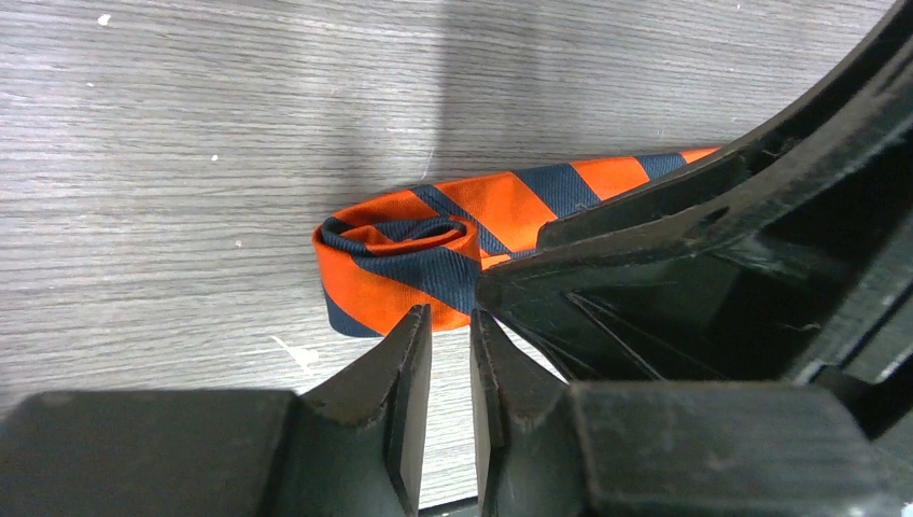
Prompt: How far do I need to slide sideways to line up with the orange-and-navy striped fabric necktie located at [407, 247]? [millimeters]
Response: Left 13 millimeters.

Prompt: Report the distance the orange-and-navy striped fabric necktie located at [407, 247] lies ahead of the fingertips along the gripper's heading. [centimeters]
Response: 1.9 centimeters.

